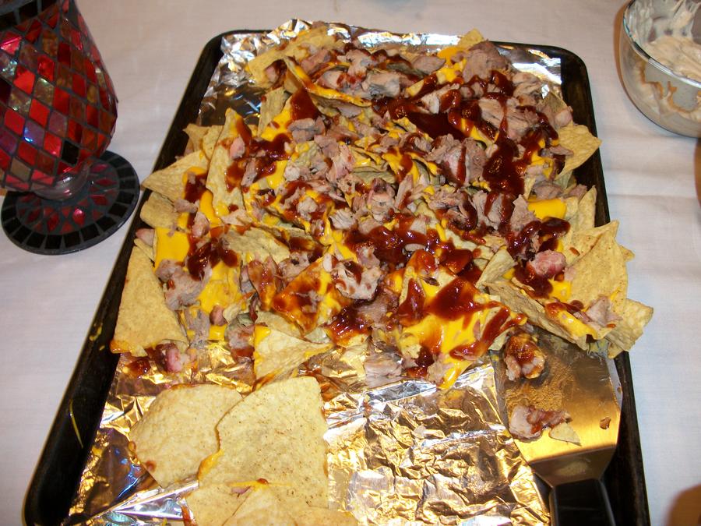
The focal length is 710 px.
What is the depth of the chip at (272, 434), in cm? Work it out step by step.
Edge pixels: (311, 377), (312, 504)
True size: about 7.2 cm
Size in pixels = sqrt((312 - 311)^2 + (504 - 377)^2) = 127 px
Distance from the camera = focal length * true size / size in pixels = 710 * 7.2 / 127 = 40.3 cm
